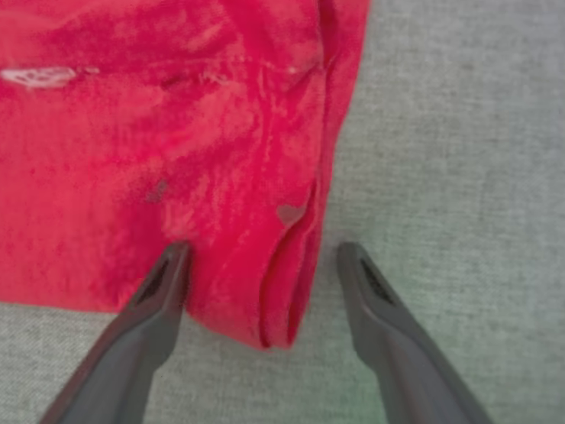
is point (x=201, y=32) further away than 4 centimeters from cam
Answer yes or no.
yes
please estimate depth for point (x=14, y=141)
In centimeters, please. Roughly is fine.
approximately 10 centimeters
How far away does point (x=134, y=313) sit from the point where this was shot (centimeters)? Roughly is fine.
approximately 8 centimeters
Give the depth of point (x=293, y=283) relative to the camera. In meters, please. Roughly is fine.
approximately 0.09 meters
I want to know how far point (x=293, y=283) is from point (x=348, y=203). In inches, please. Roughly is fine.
approximately 1 inch
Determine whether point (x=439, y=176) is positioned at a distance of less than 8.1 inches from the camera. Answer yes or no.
yes
